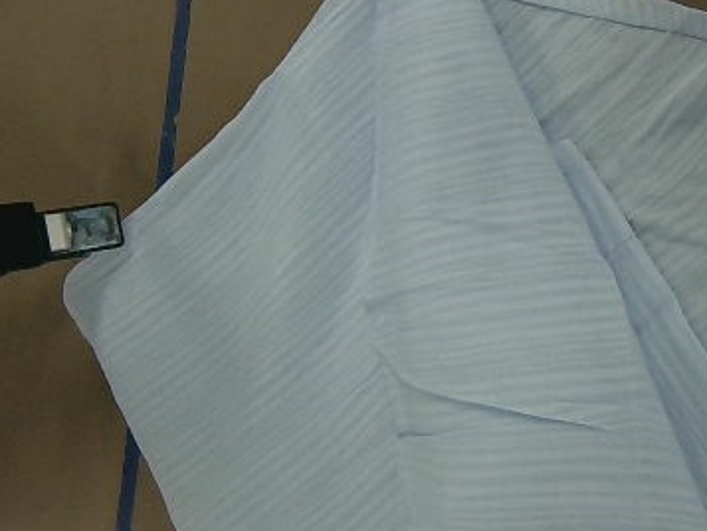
**Please tell me the depth of the surface at (662,70) as seen from the camera. Answer in cm.**
Close to 33.2 centimeters.

**What distance separates the surface at (216,135) from the camera (cm)?**
Estimated at 45.1 centimeters.

**The surface at (610,272) vs the surface at (20,20): is the first one nearer the camera?**
yes

**Determine whether the surface at (262,280) or the surface at (525,107) is closer to the camera.**
The surface at (525,107), I think.

**How far would I have to move to get from the surface at (20,20) to the surface at (216,135) in a straight line (cm)?**
Roughly 16.2 centimeters in a straight line.

**Report the depth value at the surface at (127,127). Answer in cm.**
It's about 48.3 centimeters away.

**Could you work out the distance between the surface at (127,127) and the surface at (662,70) (cm)?**
My estimate is 27.7 centimeters.

